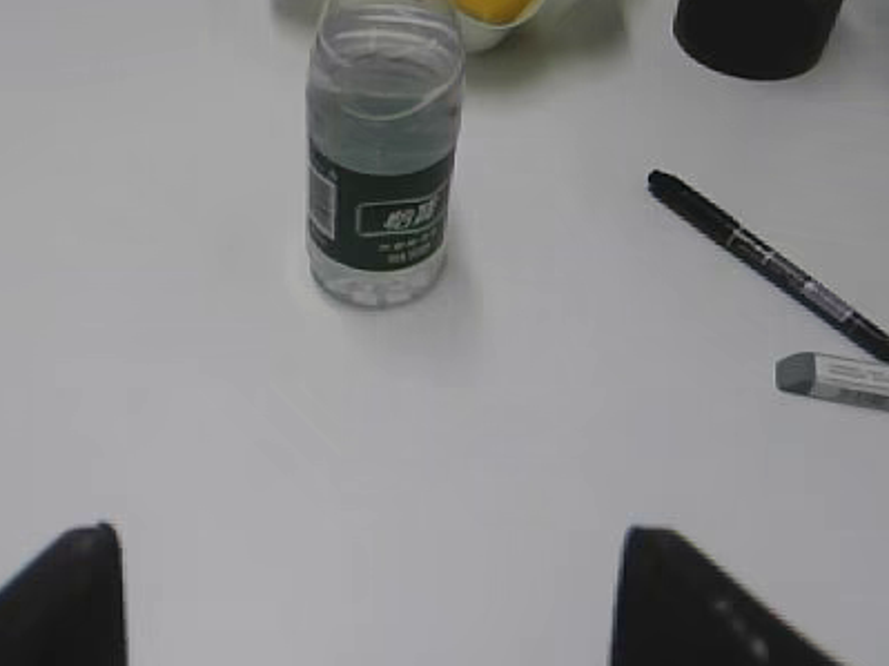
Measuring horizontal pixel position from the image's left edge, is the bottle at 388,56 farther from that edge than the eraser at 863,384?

no

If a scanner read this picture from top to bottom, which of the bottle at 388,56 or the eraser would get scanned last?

the eraser

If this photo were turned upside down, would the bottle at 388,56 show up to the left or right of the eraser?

right

